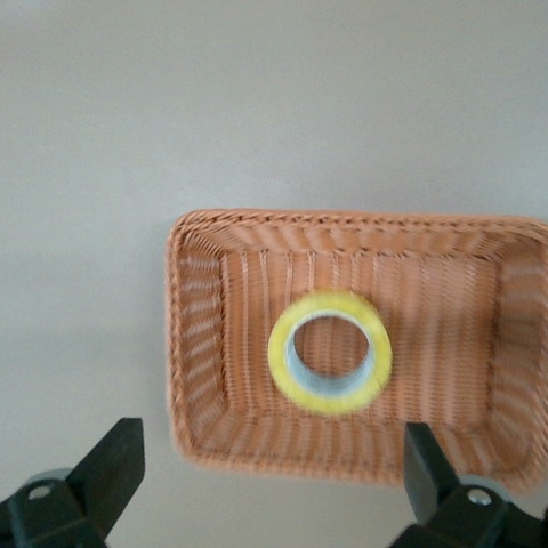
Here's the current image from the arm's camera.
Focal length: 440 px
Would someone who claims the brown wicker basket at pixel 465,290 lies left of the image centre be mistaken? yes
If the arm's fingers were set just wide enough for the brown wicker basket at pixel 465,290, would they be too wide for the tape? yes
